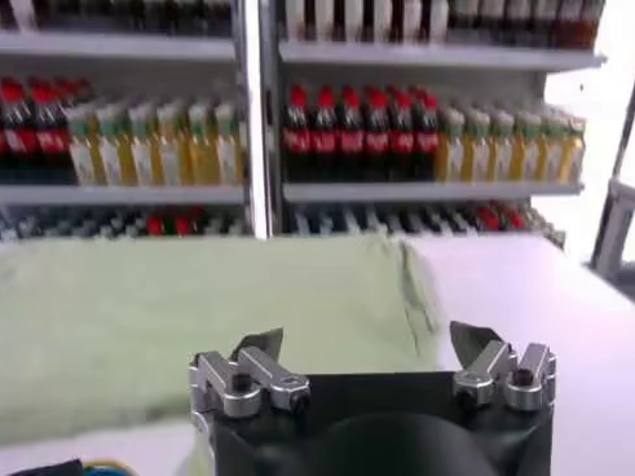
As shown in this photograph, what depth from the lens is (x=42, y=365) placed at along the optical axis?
35.1 cm

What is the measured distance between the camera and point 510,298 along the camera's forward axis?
1.385 feet

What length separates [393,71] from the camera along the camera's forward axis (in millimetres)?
1112

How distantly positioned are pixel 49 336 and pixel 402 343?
30.0 cm

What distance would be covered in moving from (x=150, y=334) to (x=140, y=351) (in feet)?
0.071

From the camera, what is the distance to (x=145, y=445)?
0.284 metres

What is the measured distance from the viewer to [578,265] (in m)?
0.476

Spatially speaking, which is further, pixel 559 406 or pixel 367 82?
pixel 367 82

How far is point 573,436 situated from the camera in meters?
0.275

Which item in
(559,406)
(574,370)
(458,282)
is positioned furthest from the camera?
(458,282)

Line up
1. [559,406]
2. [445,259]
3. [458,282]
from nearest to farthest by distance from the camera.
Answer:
[559,406], [458,282], [445,259]

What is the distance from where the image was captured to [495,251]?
0.509m

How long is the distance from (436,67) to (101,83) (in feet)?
2.732

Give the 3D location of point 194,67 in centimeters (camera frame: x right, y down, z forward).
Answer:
(-29.4, -41.0, 106.9)

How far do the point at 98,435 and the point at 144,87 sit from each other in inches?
37.82

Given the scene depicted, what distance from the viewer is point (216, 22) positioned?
0.928 meters

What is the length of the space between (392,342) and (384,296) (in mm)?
68

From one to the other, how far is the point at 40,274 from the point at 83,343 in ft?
0.462

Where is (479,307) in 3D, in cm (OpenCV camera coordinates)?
(16.0, 6.8, 41.0)

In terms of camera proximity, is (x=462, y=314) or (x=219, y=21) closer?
(x=462, y=314)

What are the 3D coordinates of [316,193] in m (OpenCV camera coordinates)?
(-0.001, -0.084, 0.818)

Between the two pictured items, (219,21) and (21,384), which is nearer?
(21,384)

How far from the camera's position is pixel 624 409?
293 mm
